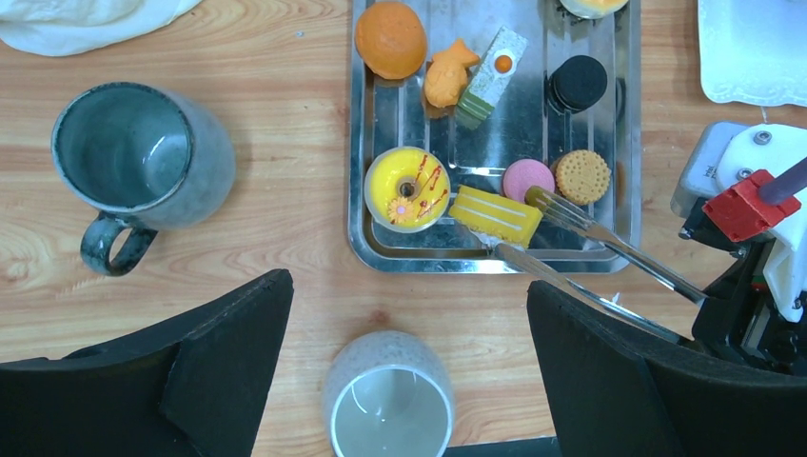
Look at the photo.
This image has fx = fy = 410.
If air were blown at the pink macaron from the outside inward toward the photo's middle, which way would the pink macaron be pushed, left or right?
left
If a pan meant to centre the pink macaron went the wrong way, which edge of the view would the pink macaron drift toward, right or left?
right
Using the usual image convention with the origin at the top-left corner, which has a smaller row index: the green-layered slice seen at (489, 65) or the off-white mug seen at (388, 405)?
the green-layered slice
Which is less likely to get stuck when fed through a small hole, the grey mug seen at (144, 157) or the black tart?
the black tart
